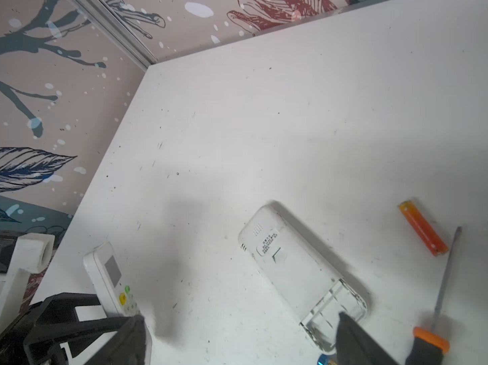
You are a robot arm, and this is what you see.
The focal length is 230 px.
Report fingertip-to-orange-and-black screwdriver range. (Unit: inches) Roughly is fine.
5 inches
